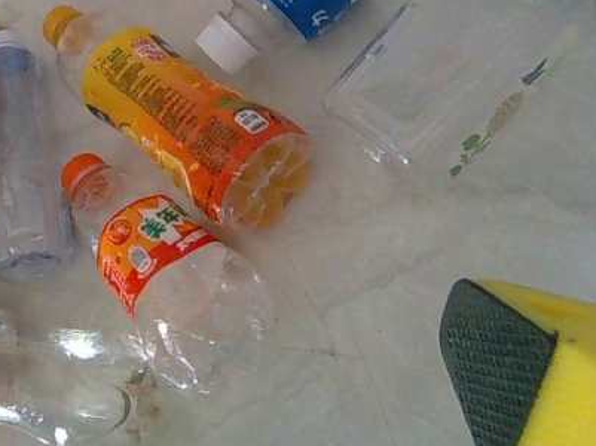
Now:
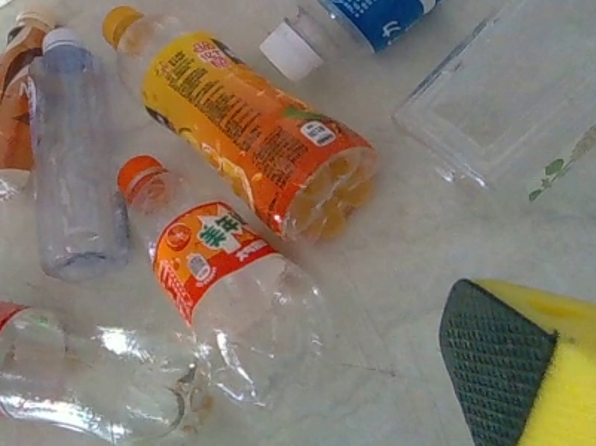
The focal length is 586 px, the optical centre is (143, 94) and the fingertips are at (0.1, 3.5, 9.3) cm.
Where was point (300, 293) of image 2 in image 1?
[241, 280]
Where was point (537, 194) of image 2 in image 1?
[458, 170]
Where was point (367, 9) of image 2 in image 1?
out of view
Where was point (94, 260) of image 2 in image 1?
[39, 261]
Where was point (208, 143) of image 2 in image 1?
[147, 137]
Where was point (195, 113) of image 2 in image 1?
[133, 108]
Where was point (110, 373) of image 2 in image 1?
[58, 374]
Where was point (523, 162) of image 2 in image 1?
[442, 140]
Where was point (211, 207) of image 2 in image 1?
[152, 200]
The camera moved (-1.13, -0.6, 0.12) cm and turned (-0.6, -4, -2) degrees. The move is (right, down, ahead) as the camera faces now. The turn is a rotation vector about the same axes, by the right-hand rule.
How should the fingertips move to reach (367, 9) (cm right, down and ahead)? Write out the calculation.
Same point in image 1: out of view, so can't triangulate
Estimated depth: about 28.5 cm
Right of the camera = (x - centre x) * depth / focal length = (367 - 143) * 28.5 / 586 = 10.9 cm
Down from the camera = (y - centre y) * depth / focal length = (9 - 94) * 28.5 / 586 = -4.1 cm
Offset = (right, down, depth) - fingertips = (10.9, -4.1, 28.5) - (0.1, 3.5, 9.3) = (10.8, -7.6, 19.2) cm
If I closed now, would that point be between the fingertips? no
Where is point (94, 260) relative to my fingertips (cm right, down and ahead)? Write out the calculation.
Same point in image 1: (39, 261)
Lens distortion: small
Corrected for the turn = (39, 261) rotated by (0.6, 4, 2) degrees = (75, 250)
Shift in x = 75 - 94 = -19 px
Pixels from centre = 75 - 143 = -68 px
Depth = (focal length * move right - pixels from centre * move ahead) / shift = (586 * (-1.13) - (-68) * 0.12) / (-19) = (-662.18 - (-8.16)) / (-19) = -654.02 / (-19) = 34.4 cm
Right of the camera = (x - centre x) * depth / focal length = (94 - 143) * 34.4 / 586 = -2.9 cm
Down from the camera = (y - centre y) * depth / focal length = (260 - 94) * 34.4 / 586 = 9.7 cm
Offset = (right, down, depth) - fingertips = (-2.9, 9.7, 34.4) - (0.1, 3.5, 9.3) = (-3.0, 6.2, 25.1) cm
If I closed now, would that point be between the fingertips? no
